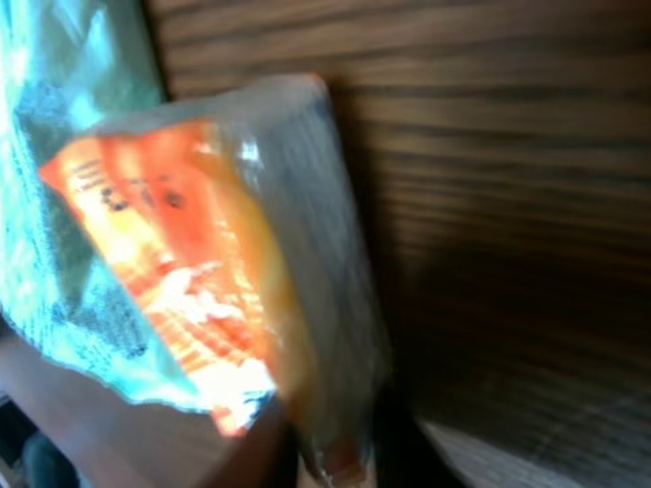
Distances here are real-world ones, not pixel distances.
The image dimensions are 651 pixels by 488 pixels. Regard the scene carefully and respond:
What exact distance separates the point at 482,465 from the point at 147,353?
7.7cm

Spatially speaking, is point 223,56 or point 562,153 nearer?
point 562,153

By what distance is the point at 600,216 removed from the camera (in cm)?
5.8

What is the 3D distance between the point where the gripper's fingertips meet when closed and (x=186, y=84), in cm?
7.9

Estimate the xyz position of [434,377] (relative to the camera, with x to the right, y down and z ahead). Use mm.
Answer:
(22, 27, 89)

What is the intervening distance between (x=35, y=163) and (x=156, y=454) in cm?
20.1

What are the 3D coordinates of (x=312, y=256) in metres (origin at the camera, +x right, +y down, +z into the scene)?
(-0.002, 0.002, 0.070)

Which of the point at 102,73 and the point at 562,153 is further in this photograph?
the point at 102,73

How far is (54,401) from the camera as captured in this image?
13.96 inches

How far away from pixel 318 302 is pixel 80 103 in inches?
2.53

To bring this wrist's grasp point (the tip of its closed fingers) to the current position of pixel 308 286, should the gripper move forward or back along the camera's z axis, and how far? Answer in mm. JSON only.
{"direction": "back", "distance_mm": 26}

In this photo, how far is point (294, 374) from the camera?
69 millimetres

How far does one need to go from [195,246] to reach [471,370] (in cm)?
5.5

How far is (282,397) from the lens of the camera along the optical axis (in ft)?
0.231

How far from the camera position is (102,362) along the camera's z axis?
0.106 metres

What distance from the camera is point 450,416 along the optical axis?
90mm

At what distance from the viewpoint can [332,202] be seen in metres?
0.074

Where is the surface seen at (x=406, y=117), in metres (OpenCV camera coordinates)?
(0.013, -0.020, 0.070)

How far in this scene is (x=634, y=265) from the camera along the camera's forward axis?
2.26 inches

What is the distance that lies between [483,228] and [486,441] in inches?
1.81

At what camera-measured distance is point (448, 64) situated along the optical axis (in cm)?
6.2

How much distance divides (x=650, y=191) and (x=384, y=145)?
0.127 ft

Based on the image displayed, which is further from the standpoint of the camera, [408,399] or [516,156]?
[408,399]

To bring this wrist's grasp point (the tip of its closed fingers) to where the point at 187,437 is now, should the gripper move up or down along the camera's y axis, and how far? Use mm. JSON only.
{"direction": "down", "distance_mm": 51}

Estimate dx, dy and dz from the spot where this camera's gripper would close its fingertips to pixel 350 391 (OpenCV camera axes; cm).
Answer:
(0.1, -0.9, -1.9)
